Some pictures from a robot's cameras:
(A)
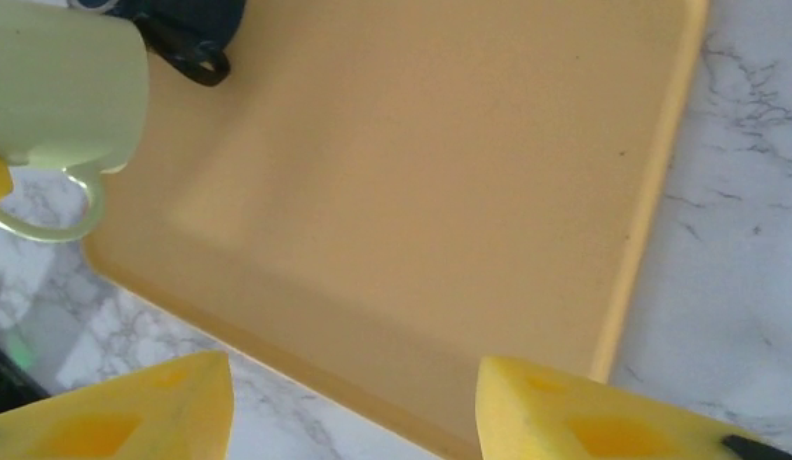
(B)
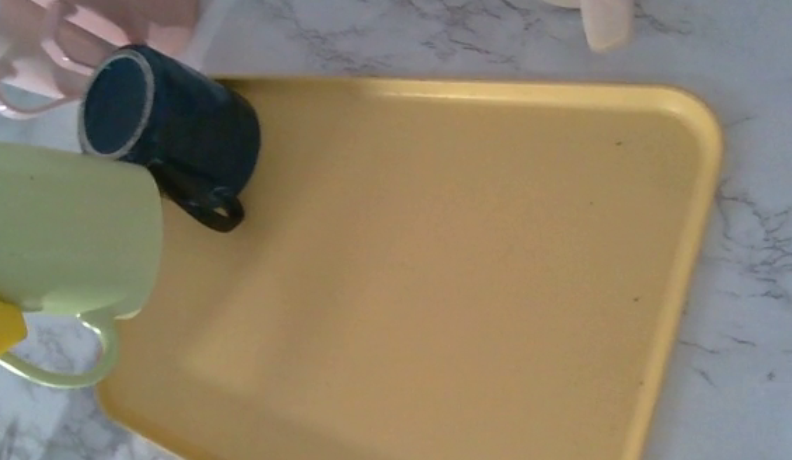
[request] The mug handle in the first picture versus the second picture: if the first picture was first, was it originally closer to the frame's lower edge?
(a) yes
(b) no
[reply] (b)
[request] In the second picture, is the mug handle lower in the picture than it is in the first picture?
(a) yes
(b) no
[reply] (a)
